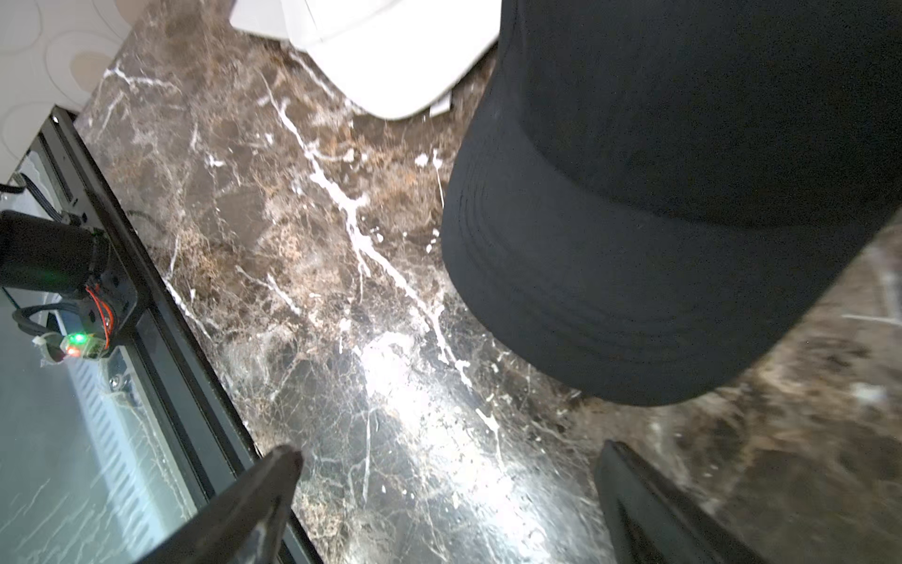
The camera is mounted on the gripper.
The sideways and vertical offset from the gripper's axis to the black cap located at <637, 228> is 0.08 m right and 0.04 m up.
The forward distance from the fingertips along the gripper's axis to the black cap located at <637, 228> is 0.07 m.
